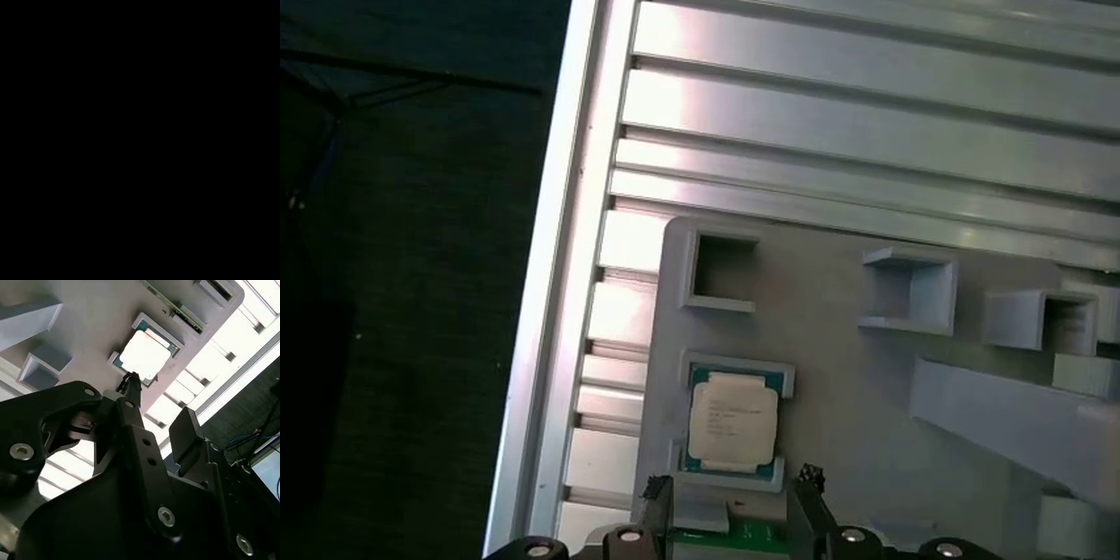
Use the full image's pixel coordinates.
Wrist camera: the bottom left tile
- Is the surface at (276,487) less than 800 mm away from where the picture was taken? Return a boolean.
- false
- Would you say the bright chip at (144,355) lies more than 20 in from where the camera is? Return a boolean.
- false
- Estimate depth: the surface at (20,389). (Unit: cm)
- That's 29.2 cm.
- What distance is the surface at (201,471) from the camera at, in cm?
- I'd estimate 10.9 cm.
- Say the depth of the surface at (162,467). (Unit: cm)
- Maybe 8.4 cm.
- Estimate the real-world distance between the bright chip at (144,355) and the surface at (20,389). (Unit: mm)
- Close to 167 mm.
